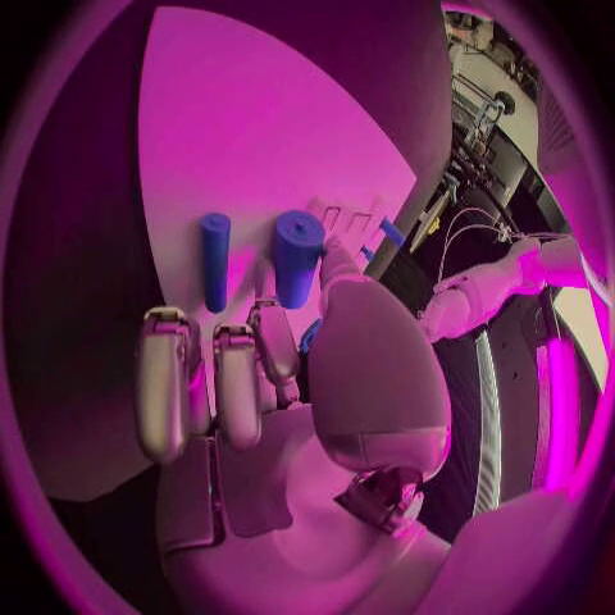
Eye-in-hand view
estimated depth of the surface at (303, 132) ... 8.1 cm.
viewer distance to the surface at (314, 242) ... 11.3 cm.
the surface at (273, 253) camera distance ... 13.4 cm.
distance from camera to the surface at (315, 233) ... 11.7 cm.
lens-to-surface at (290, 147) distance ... 8.3 cm.
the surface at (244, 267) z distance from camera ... 12.0 cm.
